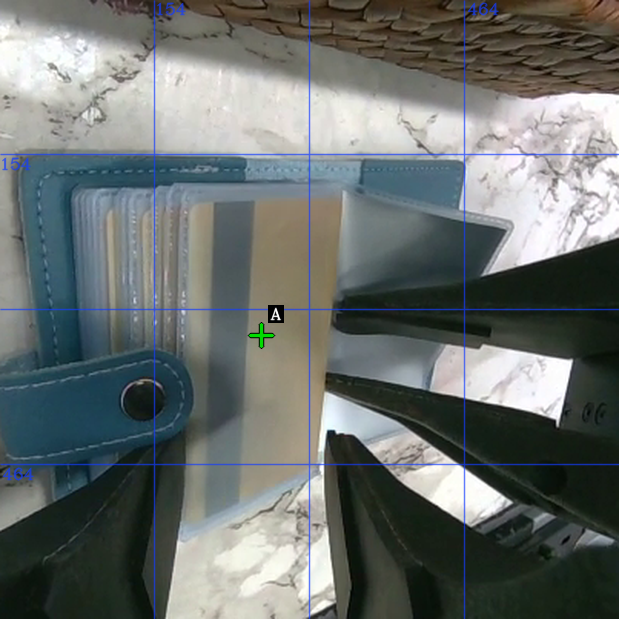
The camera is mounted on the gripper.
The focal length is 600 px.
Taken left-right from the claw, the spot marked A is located 2 mm to the right.
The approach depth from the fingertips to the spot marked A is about 29 mm.
